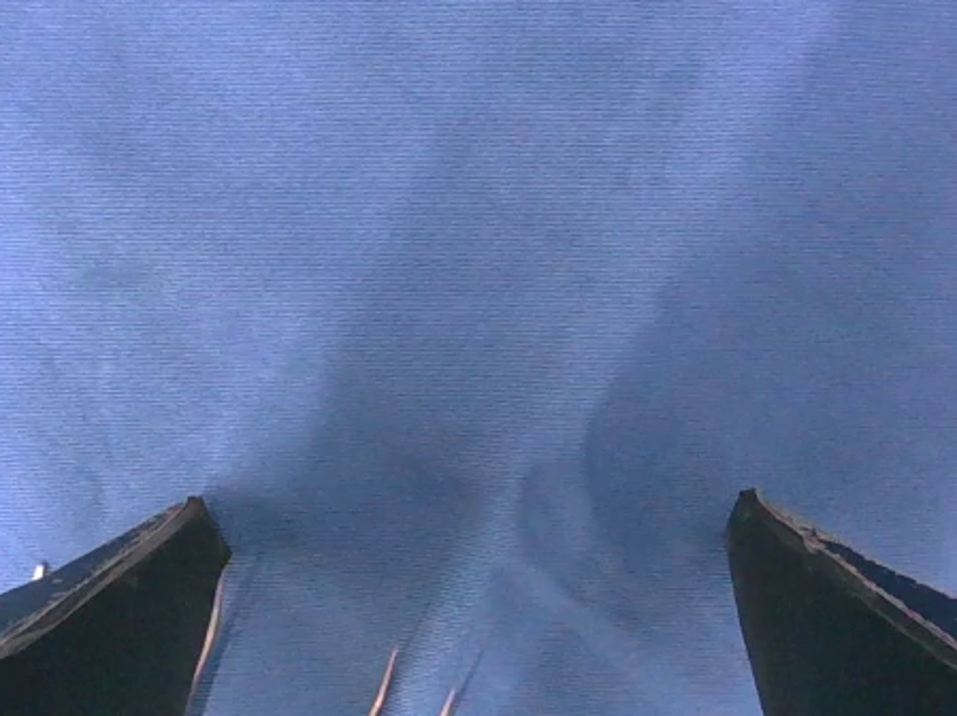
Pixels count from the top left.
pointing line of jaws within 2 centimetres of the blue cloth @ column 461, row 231 No
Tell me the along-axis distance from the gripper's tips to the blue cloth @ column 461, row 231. 3.0 centimetres
